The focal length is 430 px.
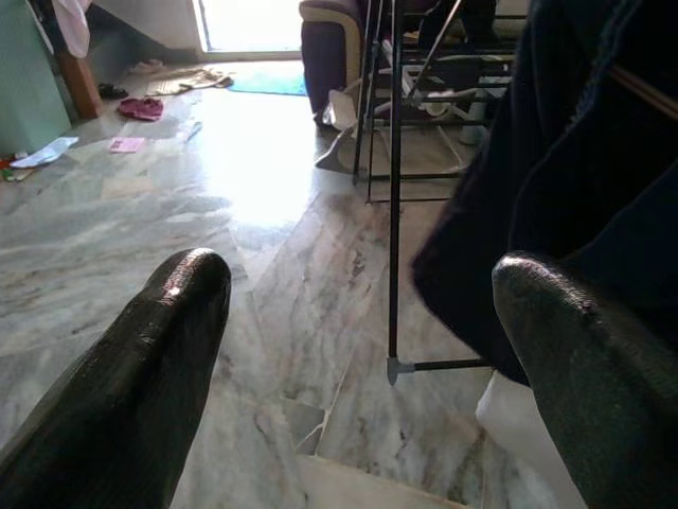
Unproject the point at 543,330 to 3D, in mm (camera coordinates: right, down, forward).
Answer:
(39, 15, 82)

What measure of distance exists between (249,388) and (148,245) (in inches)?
23.58

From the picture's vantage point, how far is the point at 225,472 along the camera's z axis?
0.779 m

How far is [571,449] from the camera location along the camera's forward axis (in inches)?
2.92

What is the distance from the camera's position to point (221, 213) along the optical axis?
138.8 cm

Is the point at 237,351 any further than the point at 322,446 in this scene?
Yes

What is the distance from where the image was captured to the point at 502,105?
0.376 m

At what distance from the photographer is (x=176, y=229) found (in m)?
1.322

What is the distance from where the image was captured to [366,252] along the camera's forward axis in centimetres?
125.5

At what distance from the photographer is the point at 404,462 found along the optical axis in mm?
802

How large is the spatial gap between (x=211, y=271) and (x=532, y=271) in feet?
0.217

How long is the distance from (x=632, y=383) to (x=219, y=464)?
86.3cm

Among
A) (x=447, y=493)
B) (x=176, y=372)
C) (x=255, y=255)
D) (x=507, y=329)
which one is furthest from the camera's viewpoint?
(x=255, y=255)

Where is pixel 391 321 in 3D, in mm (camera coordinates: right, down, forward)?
(100, 139, 875)

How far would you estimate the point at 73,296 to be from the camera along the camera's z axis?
1102mm

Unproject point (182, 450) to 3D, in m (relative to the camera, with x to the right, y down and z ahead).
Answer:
(-0.029, 0.035, 0.077)

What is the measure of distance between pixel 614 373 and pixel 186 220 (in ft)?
4.619

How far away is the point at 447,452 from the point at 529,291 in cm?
83.3

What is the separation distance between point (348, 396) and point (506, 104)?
0.698 m

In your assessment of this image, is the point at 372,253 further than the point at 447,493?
Yes

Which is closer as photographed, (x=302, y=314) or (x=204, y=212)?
(x=302, y=314)

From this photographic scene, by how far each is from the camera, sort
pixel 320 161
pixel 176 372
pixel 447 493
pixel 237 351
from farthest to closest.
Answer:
pixel 320 161 > pixel 237 351 > pixel 447 493 > pixel 176 372

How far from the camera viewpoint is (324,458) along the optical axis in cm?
80.5
